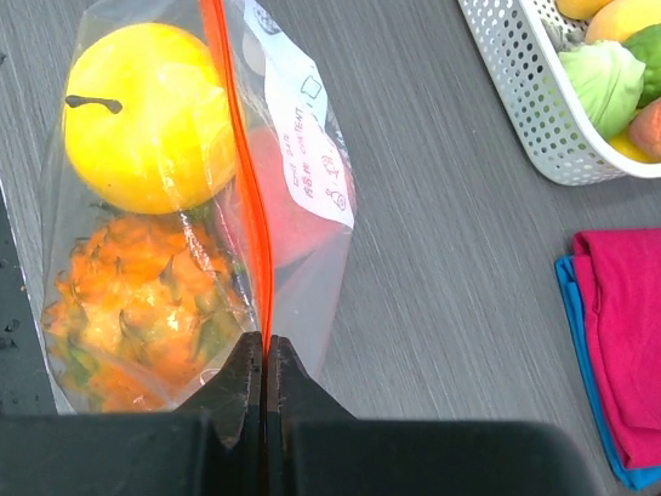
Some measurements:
Give your best guess for how wide the round yellow fruit @ (x=148, y=134) is. Measure in centimetres. Answer in JSON.
Answer:
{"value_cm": 6.8}
If I'm looking through this camera, how far away is the orange-red zipper @ (x=265, y=263)? Measure in centimetres. Answer in JSON.
Answer:
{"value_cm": 14.9}
Tell me how far into the scene the round yellow fruit @ (x=148, y=134) sits, measured from the camera. Measure in centimetres. Answer in JSON.
Answer:
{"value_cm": 18.1}
